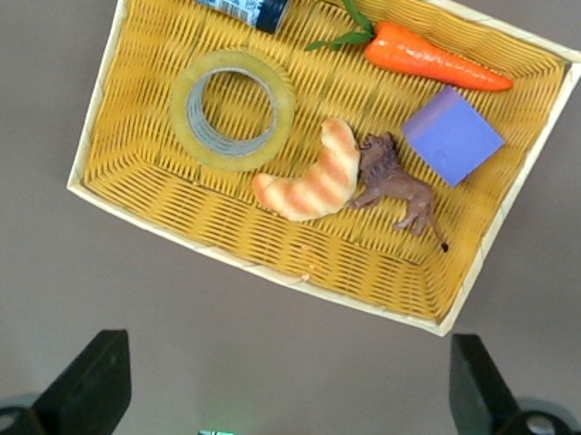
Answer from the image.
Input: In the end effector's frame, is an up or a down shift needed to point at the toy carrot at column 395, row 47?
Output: up
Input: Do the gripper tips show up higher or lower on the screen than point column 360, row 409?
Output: Higher
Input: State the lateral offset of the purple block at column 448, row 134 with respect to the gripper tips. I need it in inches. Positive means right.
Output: 4.5
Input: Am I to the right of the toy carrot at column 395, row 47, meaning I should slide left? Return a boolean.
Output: False
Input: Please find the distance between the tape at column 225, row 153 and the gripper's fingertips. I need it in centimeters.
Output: 35.6
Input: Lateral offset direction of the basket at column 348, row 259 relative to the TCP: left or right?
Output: right
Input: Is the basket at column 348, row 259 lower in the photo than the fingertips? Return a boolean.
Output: False
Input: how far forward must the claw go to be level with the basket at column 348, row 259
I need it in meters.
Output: 0.377
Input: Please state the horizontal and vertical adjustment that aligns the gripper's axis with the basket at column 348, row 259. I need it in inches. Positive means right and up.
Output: [1.2, -3.8]
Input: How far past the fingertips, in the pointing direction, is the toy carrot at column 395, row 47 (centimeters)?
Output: 33.6
